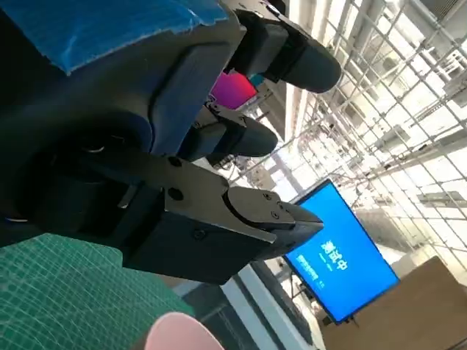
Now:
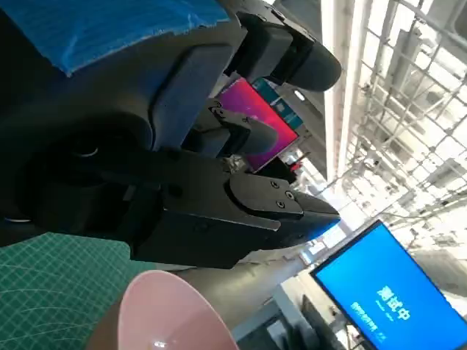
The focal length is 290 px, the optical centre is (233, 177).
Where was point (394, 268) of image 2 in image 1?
[338, 224]
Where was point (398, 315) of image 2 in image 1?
[337, 265]
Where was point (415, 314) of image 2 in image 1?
[352, 265]
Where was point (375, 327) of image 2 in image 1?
[316, 276]
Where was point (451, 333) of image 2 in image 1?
[379, 279]
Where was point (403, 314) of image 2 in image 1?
[341, 265]
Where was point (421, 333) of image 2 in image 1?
[355, 280]
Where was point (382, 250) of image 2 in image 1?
[329, 207]
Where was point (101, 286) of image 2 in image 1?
[22, 243]
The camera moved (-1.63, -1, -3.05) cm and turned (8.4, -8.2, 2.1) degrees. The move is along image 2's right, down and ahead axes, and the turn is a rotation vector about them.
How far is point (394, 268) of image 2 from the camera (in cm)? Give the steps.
In image 1: (338, 224)
Lens distortion: small
Without the rotation = (338, 224) rotated by (-8.4, 8.2, -2.1) degrees = (396, 269)
Parallax in x = 396 - 394 = 2 px, too small to triangulate
Depth by eye ~ 105.6 cm
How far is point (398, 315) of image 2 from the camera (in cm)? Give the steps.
In image 1: (337, 265)
Lens distortion: small
Without the rotation = (337, 265) rotated by (-8.4, 8.2, -2.1) degrees = (399, 317)
Parallax in y = 317 - 315 = 2 px, too small to triangulate
Depth by eye ~ 103.1 cm
